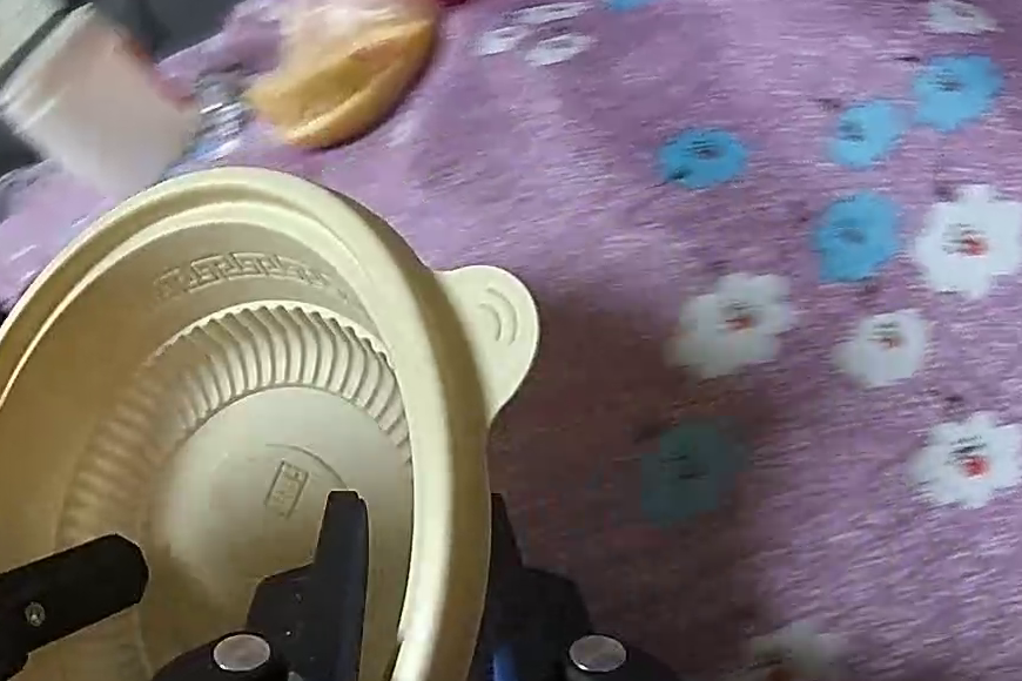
(1) How wide does the little tab handle measure?
Solution: About 1.0 centimeters.
